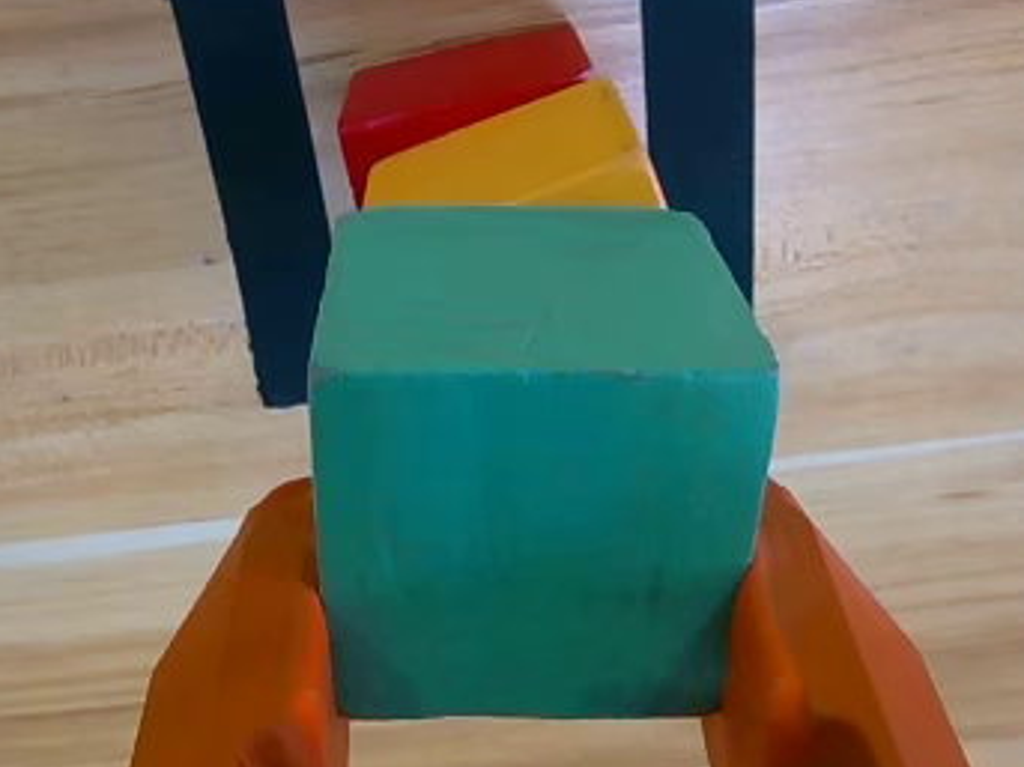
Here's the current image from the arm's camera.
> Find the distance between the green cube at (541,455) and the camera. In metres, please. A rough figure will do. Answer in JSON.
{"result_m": 0.10}
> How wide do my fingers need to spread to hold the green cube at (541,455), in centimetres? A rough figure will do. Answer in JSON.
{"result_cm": 4}
